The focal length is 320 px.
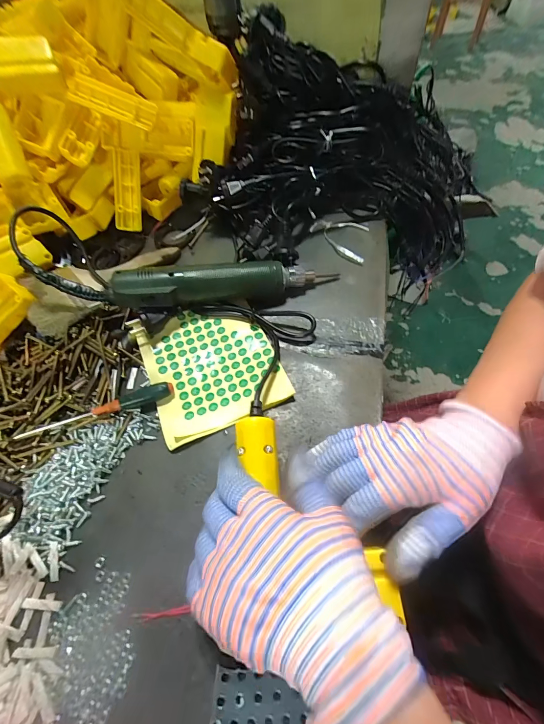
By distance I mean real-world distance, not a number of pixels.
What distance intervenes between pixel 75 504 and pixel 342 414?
25.0 centimetres

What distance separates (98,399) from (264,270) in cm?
22.4

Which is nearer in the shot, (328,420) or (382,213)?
(328,420)

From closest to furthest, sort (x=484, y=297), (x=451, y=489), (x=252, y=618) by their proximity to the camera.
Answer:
1. (x=252, y=618)
2. (x=451, y=489)
3. (x=484, y=297)

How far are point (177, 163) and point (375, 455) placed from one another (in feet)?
1.51

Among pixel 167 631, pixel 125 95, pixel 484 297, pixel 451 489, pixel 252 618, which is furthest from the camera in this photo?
pixel 484 297

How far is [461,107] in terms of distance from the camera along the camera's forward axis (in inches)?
82.72

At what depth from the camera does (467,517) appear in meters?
0.20

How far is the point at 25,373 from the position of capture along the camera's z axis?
0.32 metres

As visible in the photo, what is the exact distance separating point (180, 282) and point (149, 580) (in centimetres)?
27.4

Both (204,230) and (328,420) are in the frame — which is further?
(204,230)

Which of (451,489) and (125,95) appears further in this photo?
(125,95)

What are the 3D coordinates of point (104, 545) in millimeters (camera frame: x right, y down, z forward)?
(-136, 150, 259)

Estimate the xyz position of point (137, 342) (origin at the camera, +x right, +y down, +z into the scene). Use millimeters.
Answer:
(-148, -21, 350)

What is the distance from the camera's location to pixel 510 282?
4.355ft

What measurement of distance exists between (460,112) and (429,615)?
283.6cm

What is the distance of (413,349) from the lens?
3.987 ft

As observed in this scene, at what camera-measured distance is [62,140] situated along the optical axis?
1.282 feet

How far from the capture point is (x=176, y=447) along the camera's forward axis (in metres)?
0.29

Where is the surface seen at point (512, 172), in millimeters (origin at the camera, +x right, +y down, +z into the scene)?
(1286, -1014, 1699)

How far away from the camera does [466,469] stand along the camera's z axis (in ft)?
0.68

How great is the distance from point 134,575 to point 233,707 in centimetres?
11.1

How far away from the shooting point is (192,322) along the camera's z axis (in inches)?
14.41
